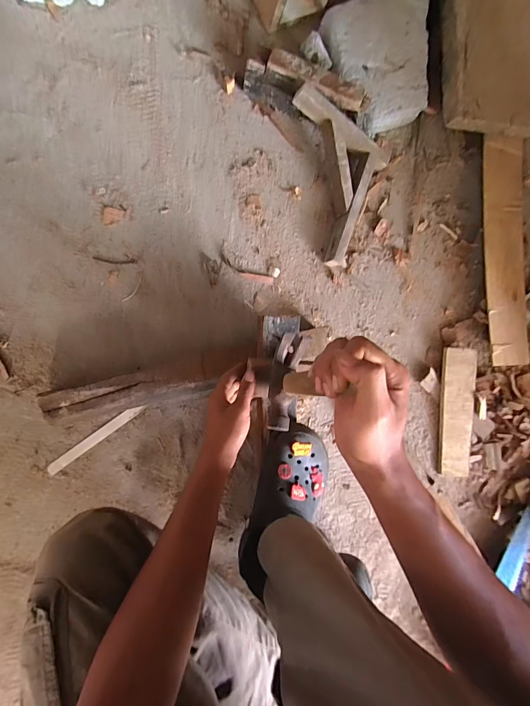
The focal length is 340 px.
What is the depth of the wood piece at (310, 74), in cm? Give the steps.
Edges: (268, 57), (364, 103)
Real size ≈ 17.1 cm
Apparent size = √((364 − 268)² + (103 − 57)²) = 106 px
Distance = focal length × real size / apparent size = 340 × 17.1 / 106 = 54.8 cm
